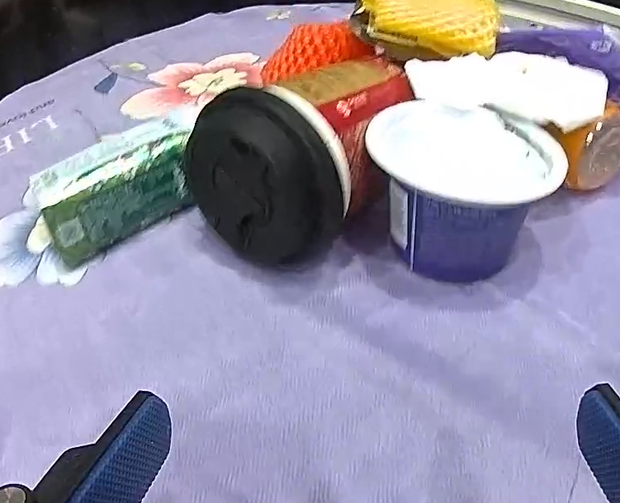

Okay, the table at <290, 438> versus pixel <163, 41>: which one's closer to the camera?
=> the table at <290, 438>
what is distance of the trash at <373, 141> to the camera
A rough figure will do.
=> 22 cm
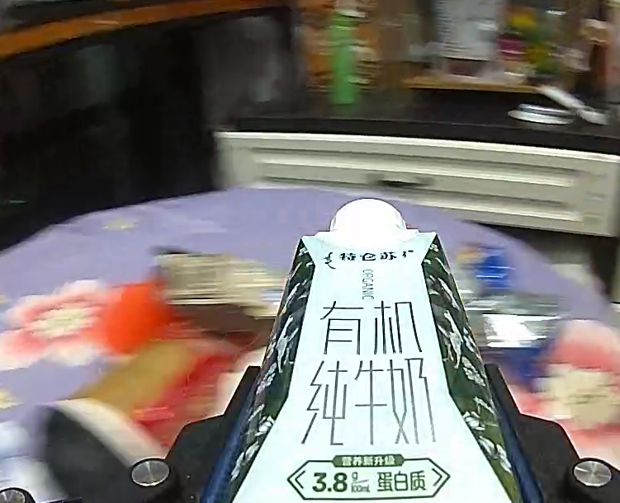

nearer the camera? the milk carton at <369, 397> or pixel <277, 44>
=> the milk carton at <369, 397>
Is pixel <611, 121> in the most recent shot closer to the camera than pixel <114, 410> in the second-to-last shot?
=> nope
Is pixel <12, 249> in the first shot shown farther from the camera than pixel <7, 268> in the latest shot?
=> nope
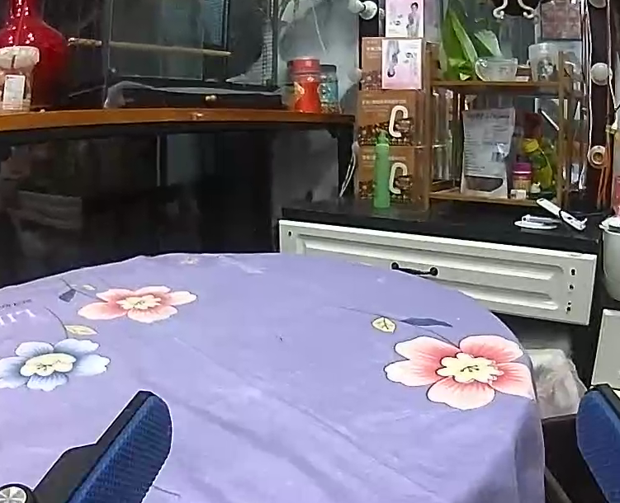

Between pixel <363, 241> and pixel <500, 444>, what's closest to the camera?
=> pixel <500, 444>
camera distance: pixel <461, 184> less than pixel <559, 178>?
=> nope
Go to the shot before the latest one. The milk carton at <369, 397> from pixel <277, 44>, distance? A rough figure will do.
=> 137 cm
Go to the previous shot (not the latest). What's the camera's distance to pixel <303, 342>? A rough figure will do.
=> 10 cm
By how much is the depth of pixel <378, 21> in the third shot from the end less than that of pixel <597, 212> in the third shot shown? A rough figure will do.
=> 78 cm
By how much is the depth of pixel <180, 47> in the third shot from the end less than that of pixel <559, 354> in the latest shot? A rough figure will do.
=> 41 cm
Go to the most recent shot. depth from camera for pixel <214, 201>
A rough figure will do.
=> 193 cm
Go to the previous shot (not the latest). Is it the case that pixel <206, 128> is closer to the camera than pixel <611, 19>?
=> nope
